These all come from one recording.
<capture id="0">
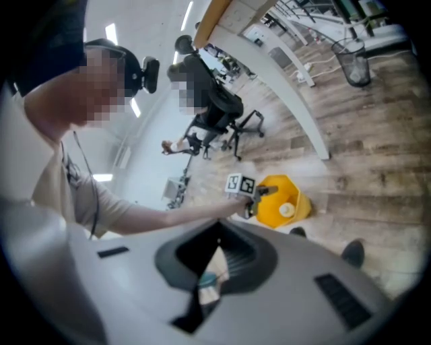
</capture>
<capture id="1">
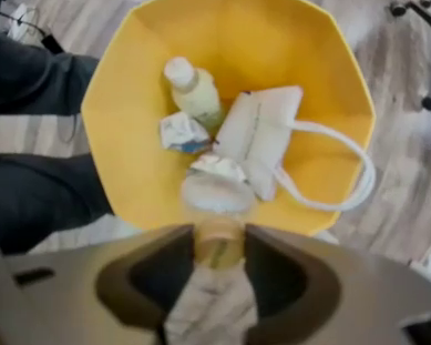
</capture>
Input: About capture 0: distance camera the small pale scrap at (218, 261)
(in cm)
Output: 82.9 centimeters.
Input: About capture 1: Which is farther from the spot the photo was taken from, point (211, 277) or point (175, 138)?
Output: Point (211, 277).
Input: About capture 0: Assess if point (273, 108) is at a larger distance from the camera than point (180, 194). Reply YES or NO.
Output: NO.
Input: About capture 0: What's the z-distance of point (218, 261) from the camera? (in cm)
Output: 82.9 centimeters.
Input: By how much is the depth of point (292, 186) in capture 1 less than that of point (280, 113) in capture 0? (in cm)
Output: 67.7 centimeters.
